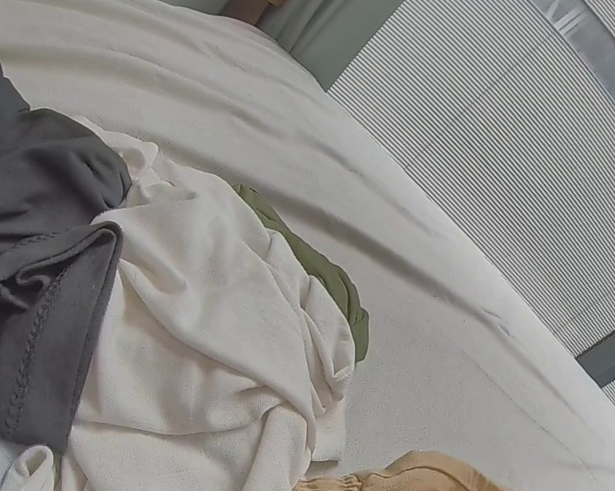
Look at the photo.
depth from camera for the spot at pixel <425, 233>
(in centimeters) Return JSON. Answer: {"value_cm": 66.1}
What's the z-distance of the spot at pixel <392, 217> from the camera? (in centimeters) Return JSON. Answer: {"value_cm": 58.8}
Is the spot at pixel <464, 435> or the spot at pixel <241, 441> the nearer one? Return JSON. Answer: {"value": "spot at pixel <241, 441>"}
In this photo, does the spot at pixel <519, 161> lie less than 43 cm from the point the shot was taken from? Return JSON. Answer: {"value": false}
